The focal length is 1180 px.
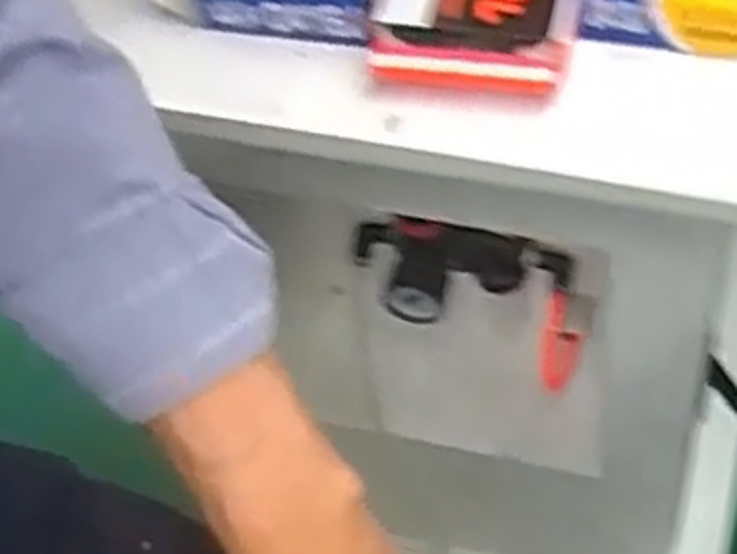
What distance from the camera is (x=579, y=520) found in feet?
2.778

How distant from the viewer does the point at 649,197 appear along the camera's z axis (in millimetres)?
463

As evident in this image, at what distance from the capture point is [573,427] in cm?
78.5

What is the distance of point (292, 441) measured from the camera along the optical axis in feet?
1.377

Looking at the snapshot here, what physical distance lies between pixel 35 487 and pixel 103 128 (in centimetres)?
15.5

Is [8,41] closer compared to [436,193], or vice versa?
[8,41]

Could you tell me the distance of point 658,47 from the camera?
0.517 m

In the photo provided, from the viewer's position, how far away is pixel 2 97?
1.299 feet

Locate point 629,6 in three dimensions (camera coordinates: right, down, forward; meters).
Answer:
(0.113, -0.118, 0.502)

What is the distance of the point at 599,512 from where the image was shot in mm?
822

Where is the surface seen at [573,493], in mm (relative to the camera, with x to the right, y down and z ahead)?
(144, 151, 812)

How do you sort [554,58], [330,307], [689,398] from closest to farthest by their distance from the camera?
[554,58] → [689,398] → [330,307]

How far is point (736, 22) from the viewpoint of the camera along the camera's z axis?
0.491 metres

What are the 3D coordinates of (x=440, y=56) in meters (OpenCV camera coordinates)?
(0.031, -0.094, 0.503)

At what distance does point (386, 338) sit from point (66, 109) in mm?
467

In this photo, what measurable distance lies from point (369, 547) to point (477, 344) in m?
0.405

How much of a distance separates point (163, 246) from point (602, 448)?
45.3 cm

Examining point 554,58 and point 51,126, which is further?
point 554,58

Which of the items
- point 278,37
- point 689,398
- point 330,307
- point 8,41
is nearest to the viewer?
point 8,41

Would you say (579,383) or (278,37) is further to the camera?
(579,383)

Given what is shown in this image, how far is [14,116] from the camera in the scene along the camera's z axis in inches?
15.68

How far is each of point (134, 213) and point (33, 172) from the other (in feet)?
0.111

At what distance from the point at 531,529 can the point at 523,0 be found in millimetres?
503
